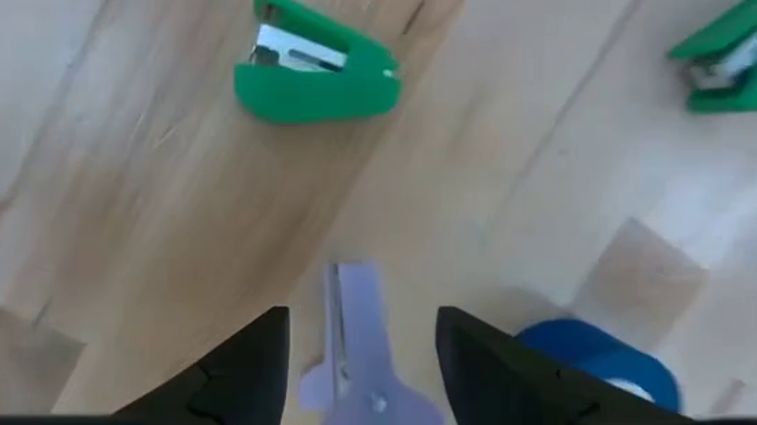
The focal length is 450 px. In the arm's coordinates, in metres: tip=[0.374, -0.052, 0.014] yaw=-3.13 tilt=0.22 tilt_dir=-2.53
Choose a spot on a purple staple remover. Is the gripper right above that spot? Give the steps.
Purple staple remover: pixel (356, 367)
Where the gripper would land: (359, 314)
Error right in the picture ≈ -0.002 m
Error up in the picture ≈ -0.012 m
Picture right, in the arm's axes = (cos(yaw), sin(yaw)) = (cos(-3.13), sin(-3.13)) = (-1.000, -0.012)
Picture up, in the arm's axes = (-sin(yaw), cos(yaw)) = (0.012, -1.000)
Move = error right · picture right + error up · picture up = -0.002 · (-1.000, -0.012) + (-0.012) · (0.012, -1.000) = (0.002, 0.012) m
Goal = tip + move = (0.374, -0.052) + (0.002, 0.012) = (0.376, -0.040) m
Distance to move = √(0.002² + 0.012²) = 0.012 m
Lined up (within 0.02 m)? 0.012 < 0.02, so yes
